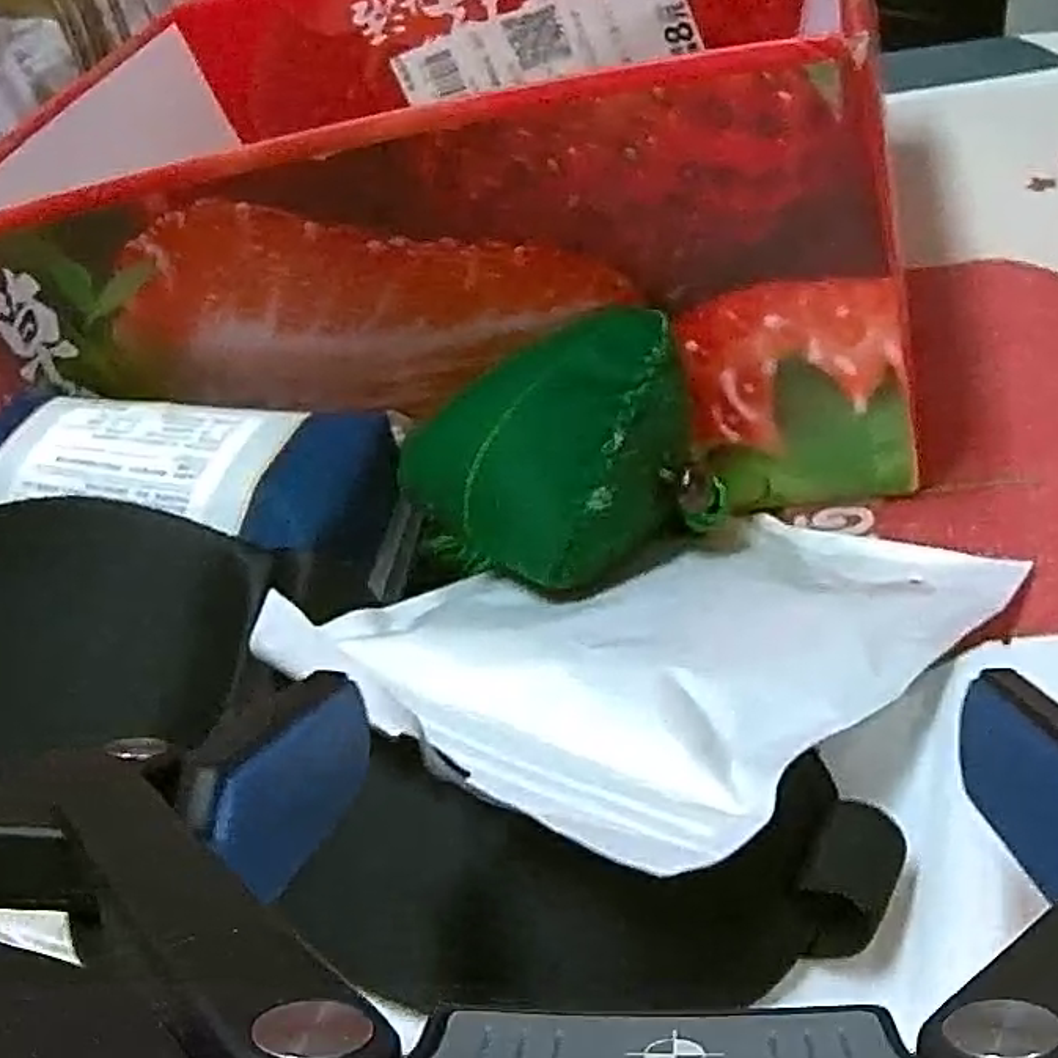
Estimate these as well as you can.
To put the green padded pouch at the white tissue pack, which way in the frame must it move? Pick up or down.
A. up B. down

B. down

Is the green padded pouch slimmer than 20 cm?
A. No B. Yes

B. Yes

